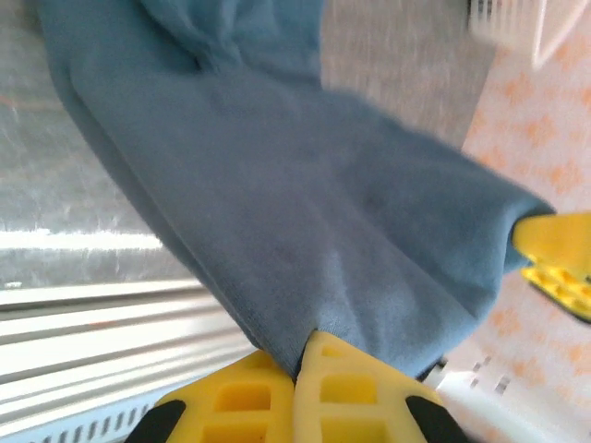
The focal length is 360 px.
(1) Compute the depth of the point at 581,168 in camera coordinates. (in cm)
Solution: Approximately 61.2 cm
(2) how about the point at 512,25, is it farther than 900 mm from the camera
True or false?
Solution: False
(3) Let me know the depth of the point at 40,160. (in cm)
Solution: Approximately 21.1 cm
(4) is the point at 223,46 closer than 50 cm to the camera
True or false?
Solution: True
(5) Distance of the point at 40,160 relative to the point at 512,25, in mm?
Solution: Approximately 561 mm
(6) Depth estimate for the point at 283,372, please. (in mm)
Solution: Approximately 74 mm
